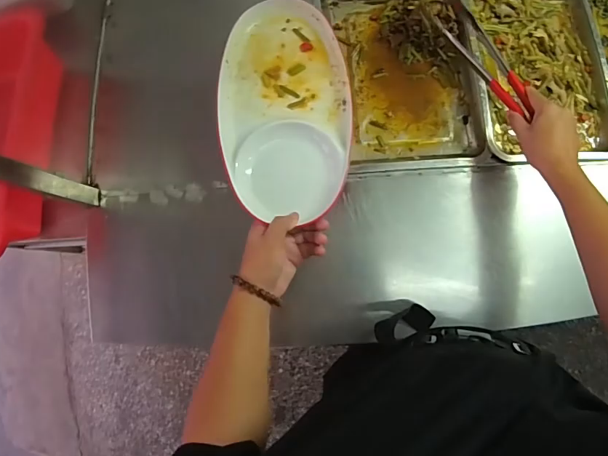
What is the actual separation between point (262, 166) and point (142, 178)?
24.4 centimetres

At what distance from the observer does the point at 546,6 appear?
675 mm

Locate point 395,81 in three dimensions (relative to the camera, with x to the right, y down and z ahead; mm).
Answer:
(152, -244, 707)

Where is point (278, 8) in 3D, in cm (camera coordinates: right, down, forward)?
(-4.0, -33.0, 61.5)

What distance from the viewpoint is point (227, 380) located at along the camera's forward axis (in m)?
0.478

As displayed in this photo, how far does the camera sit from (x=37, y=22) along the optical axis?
22.73 inches

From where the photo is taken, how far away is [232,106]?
1.975ft

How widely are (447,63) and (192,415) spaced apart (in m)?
0.653

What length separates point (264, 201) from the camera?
0.564 metres

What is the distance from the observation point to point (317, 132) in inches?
22.20

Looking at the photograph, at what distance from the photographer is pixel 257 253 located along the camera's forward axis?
0.529 meters

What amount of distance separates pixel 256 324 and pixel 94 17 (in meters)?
0.650

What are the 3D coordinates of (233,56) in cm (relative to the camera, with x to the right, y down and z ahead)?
(-10.3, -24.5, 60.5)

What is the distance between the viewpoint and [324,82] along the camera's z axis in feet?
1.973

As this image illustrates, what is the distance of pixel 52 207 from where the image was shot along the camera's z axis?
701 mm

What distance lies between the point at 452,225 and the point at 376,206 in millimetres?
116
